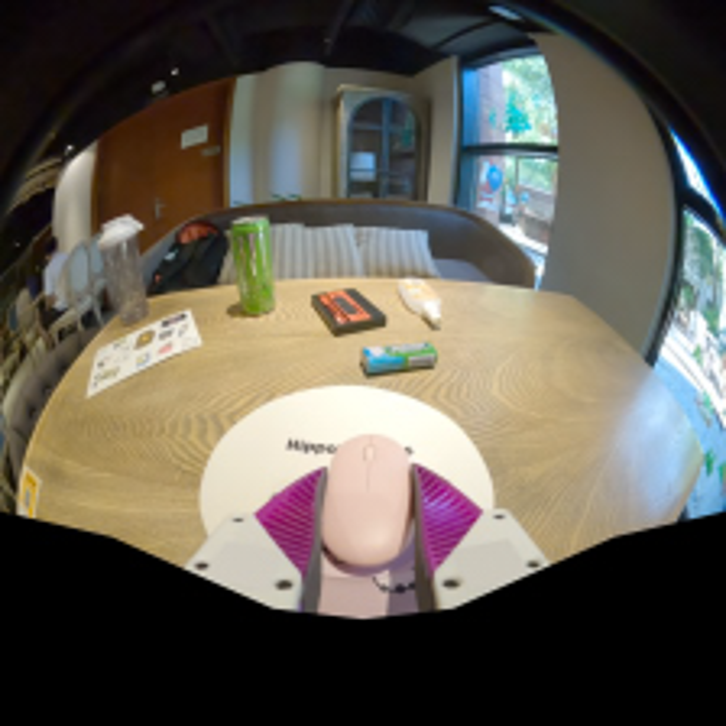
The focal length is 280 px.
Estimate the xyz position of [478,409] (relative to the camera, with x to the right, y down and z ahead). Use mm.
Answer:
(116, 48, 269)

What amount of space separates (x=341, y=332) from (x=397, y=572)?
295 millimetres

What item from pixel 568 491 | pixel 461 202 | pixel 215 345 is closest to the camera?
pixel 568 491

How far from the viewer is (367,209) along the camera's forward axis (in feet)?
4.26

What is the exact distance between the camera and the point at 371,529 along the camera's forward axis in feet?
0.38

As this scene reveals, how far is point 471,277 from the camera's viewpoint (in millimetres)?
1148

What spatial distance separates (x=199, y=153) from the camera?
1.90 meters

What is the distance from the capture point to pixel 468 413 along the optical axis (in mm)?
266

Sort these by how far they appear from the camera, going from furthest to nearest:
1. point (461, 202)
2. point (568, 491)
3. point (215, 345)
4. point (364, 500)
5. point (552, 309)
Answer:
point (461, 202) > point (552, 309) > point (215, 345) > point (568, 491) > point (364, 500)

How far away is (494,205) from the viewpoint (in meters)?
1.66

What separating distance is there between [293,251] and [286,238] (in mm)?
108

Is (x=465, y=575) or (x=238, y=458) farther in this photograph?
(x=238, y=458)

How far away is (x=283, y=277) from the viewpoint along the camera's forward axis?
41.28 inches

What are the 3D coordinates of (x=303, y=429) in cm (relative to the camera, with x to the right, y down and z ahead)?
(-5.3, 5.9, 24.1)

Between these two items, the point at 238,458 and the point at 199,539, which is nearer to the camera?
the point at 199,539

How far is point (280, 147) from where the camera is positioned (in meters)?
2.05

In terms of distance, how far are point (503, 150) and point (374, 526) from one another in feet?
7.02

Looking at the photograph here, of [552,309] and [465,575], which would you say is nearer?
[465,575]

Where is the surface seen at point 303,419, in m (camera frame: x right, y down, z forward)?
(-0.055, 0.052, 0.250)

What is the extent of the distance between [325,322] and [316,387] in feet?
0.44

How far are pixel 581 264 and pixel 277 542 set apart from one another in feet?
4.51

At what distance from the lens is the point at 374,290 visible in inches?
20.25

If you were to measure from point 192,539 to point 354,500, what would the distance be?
138 millimetres
